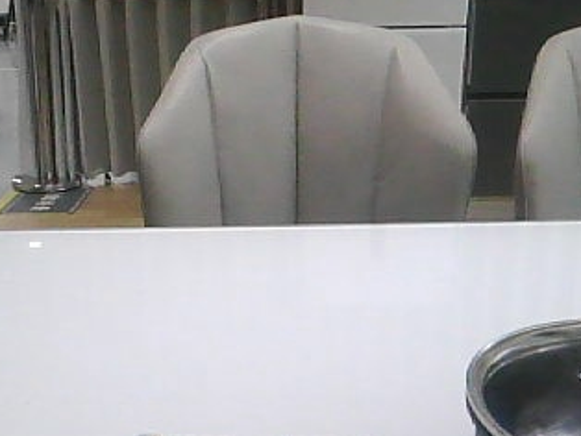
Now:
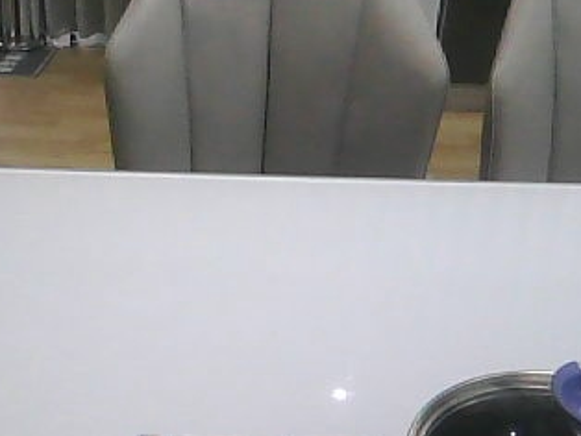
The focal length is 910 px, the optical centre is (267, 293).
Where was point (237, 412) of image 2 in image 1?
[282, 412]
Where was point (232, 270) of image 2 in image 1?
[269, 299]
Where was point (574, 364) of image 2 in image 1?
out of view
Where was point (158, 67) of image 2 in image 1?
[189, 152]
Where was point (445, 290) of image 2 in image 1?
[492, 307]
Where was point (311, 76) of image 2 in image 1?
[340, 157]
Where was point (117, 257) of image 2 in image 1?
[152, 294]
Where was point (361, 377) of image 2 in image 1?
[411, 379]
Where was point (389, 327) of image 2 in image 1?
[437, 338]
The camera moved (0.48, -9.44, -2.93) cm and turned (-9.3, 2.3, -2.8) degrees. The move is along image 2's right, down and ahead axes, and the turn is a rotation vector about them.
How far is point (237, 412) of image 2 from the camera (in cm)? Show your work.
Match in image 1: (282, 412)
Lens distortion: small
Corrected for the turn = (282, 412) rotated by (9.3, -2.3, 2.8) degrees = (243, 263)
Disparity in y = 263 - 412 = -149 px
Pixels from centre = 263 - 293 = -30 px
Depth = (focal length * move down - pixels from centre * move ahead) / disparity = (910 * (-9.44) - (-30) * (-2.93)) / (-149) = (-8590.4 - 87.9) / (-149) = -8678.3 / (-149) = 58.2 cm
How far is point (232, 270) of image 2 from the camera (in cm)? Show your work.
Match in image 1: (269, 299)
Lens distortion: small
Corrected for the turn = (269, 299) rotated by (9.3, -2.3, 2.8) degrees = (236, 149)
Disparity in y = 149 - 270 = -121 px
Pixels from centre = 149 - 293 = -144 px
Depth = (focal length * move down - pixels from centre * move ahead) / disparity = (910 * (-9.44) - (-144) * (-2.93)) / (-121) = (-8590.4 - 421.92) / (-121) = -9012.32 / (-121) = 74.5 cm
